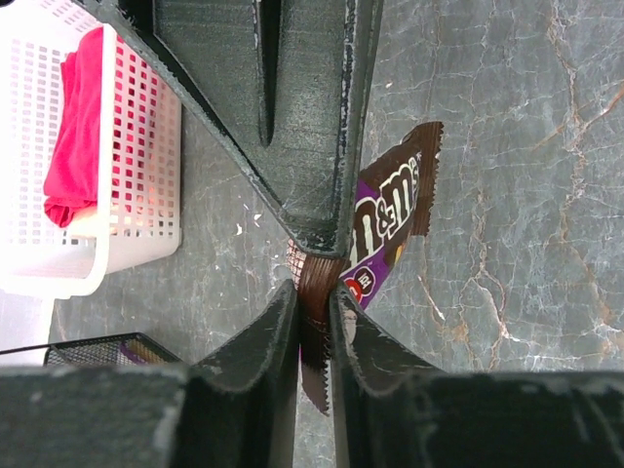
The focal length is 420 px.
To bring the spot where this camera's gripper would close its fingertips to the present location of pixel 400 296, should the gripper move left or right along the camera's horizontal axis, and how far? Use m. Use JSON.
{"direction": "right", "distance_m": 0.061}

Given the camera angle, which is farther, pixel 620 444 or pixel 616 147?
pixel 616 147

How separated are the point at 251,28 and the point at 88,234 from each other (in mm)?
474

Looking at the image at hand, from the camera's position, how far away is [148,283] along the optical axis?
47.5 centimetres

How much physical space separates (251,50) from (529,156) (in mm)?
205

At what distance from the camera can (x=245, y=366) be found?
0.250 feet

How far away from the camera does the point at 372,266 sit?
0.16 m

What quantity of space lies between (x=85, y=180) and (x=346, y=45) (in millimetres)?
453

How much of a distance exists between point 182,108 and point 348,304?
39.6 cm

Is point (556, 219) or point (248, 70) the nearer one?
point (248, 70)

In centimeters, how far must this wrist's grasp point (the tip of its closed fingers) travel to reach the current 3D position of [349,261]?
1.6

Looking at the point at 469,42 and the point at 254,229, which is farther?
the point at 254,229

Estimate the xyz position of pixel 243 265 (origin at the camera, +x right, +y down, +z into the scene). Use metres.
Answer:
(-0.063, 0.029, 0.388)

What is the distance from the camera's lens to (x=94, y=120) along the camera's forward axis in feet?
1.49

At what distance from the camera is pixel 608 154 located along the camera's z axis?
0.23 metres

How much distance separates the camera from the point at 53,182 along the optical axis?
19.03 inches

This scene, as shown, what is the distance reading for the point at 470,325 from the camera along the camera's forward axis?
265 mm

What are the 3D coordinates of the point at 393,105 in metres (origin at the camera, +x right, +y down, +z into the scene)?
(0.059, -0.093, 0.305)

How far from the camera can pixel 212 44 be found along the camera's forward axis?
0.353 ft

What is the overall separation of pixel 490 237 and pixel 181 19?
218 mm

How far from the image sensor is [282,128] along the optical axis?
0.11 meters

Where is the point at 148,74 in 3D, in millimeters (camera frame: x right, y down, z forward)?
(-152, -149, 395)

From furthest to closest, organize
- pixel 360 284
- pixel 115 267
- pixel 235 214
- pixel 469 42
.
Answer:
pixel 235 214 → pixel 115 267 → pixel 469 42 → pixel 360 284

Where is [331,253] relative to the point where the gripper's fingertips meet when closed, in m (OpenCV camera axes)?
(0.005, -0.014, -0.031)

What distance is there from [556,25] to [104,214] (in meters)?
0.34

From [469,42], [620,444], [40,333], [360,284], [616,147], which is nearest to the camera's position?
[620,444]

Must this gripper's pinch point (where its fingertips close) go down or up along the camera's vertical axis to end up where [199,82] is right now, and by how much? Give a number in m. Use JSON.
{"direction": "up", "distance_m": 0.059}
